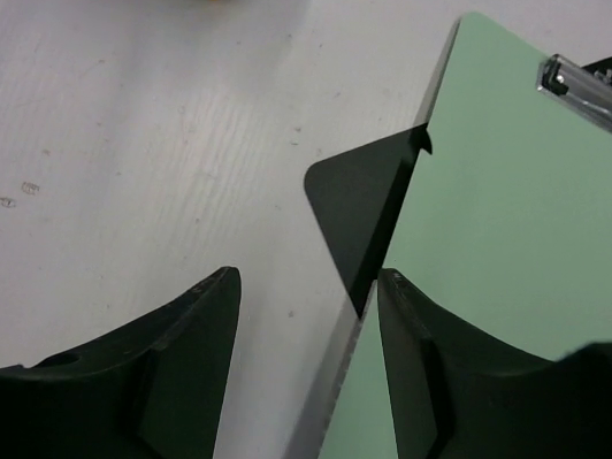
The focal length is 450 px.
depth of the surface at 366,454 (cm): 21
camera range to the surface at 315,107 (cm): 24
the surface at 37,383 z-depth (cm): 5
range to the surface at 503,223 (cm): 25
